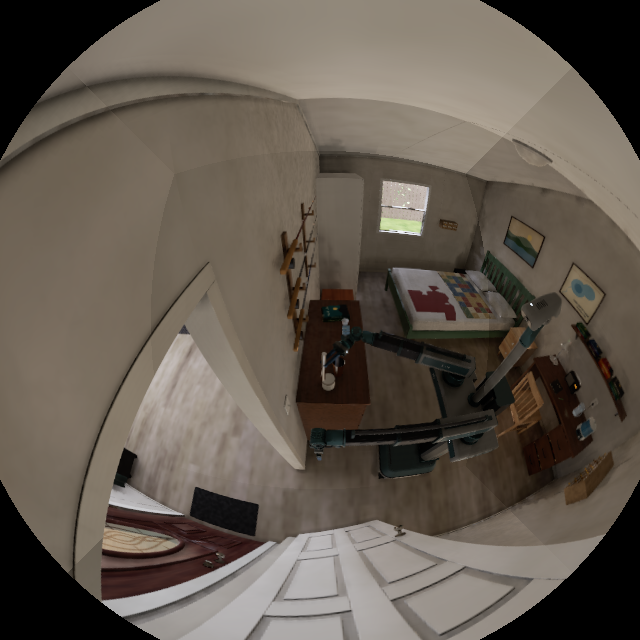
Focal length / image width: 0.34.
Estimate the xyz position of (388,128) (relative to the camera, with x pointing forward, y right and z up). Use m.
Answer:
(1.358, 0.632, 1.766)

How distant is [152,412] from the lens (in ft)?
6.78

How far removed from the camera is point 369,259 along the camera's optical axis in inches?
163.82

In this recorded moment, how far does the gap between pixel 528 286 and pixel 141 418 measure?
19.146 ft

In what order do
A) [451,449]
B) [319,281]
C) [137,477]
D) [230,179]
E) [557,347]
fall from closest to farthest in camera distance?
1. [230,179]
2. [451,449]
3. [137,477]
4. [557,347]
5. [319,281]

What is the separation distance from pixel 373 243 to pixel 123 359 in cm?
423.9

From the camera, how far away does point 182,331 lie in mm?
3182

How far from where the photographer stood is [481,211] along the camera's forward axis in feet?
10.05

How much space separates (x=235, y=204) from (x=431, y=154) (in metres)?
3.04

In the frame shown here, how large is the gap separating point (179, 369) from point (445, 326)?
3750 mm

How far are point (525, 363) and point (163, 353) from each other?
390.5 cm

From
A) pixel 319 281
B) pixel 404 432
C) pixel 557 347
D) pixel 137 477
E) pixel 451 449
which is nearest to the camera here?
pixel 404 432

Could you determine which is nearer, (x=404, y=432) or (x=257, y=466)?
(x=404, y=432)

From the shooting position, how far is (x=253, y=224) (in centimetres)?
56.2

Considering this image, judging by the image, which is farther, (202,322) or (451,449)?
(451,449)

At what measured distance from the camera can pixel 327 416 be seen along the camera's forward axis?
142.7 centimetres

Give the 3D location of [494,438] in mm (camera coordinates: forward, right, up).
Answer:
(721, 887, -602)

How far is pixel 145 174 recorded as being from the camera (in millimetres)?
161

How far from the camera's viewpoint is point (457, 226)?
3.42 m

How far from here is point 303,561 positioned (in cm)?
53.8

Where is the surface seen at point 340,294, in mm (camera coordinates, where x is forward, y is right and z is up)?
(2963, 284, 353)

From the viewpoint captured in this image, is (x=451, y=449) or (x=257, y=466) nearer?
(x=451, y=449)

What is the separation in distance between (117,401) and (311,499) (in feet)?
6.84
